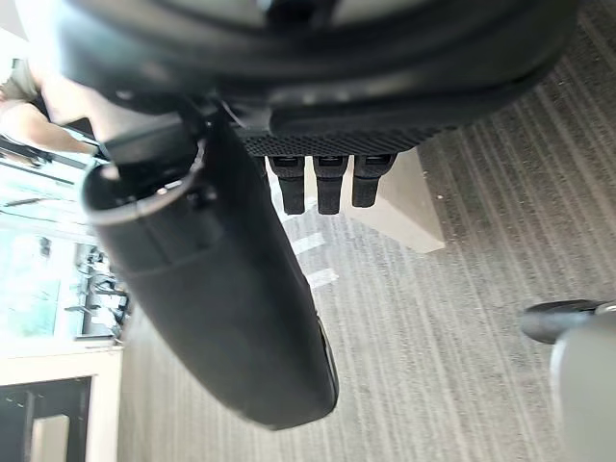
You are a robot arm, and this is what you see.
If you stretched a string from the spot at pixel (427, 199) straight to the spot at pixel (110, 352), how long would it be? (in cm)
153.2

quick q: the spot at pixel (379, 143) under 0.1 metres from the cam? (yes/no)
Yes.

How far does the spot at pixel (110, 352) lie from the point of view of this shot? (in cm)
136.3

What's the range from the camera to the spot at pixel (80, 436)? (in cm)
114.6

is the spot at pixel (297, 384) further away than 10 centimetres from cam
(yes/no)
No.

